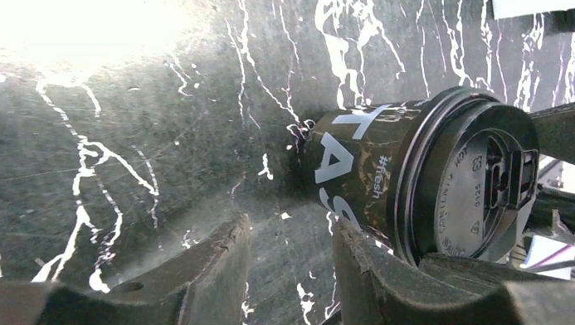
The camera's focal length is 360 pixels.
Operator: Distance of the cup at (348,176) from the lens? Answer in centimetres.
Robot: Its depth is about 17.2 centimetres.
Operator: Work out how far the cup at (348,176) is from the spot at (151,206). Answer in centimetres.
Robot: Best guess: 9.6 centimetres.
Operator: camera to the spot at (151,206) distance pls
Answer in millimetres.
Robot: 174 millimetres or so.
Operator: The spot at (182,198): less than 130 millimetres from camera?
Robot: no
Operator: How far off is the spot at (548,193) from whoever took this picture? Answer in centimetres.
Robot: The depth is 42.5 centimetres.
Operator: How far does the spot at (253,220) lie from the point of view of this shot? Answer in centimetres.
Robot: Its depth is about 21.0 centimetres.
